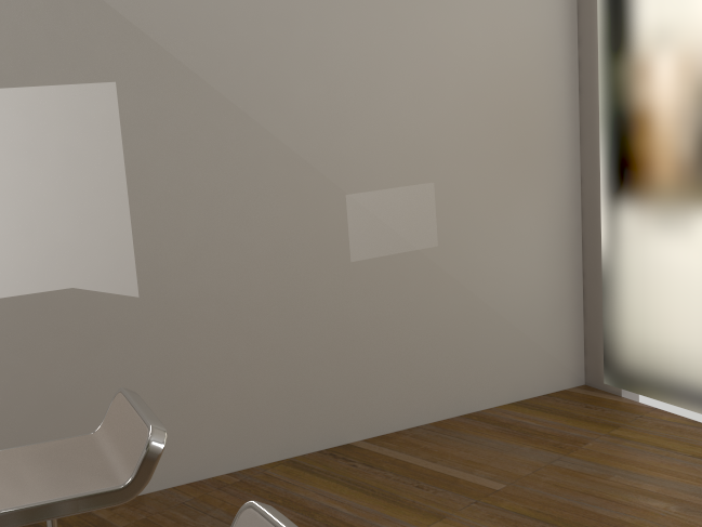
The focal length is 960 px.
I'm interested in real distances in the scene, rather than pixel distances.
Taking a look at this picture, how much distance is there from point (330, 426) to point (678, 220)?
5.89 ft

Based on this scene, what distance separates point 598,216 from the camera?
4.77 metres

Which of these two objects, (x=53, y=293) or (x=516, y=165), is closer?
(x=53, y=293)

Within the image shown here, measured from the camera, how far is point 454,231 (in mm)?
4492

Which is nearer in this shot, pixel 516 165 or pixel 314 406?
pixel 314 406

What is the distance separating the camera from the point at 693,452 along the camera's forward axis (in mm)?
4042

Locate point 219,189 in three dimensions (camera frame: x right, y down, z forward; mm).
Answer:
(-537, -299, 3878)

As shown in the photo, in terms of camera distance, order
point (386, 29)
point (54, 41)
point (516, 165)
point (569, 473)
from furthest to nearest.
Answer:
point (516, 165) → point (386, 29) → point (569, 473) → point (54, 41)

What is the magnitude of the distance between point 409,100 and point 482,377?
4.55 ft

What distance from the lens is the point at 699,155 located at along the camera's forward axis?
13.7ft

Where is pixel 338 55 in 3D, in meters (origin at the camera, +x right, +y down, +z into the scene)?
(-0.06, -0.88, 4.07)

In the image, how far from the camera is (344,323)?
4250mm

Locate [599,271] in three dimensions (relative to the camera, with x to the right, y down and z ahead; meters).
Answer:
(1.23, 0.04, 4.81)

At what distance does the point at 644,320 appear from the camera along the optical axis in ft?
15.0

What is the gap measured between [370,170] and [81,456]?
2.28 metres

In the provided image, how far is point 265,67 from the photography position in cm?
391

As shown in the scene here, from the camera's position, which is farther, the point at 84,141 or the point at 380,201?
the point at 380,201

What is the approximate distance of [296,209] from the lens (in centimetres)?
406

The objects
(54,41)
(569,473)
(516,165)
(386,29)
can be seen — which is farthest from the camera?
(516,165)

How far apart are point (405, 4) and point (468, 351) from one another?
1.64m

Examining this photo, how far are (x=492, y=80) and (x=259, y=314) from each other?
156 centimetres

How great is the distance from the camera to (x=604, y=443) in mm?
4196

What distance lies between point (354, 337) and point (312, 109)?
1.02m
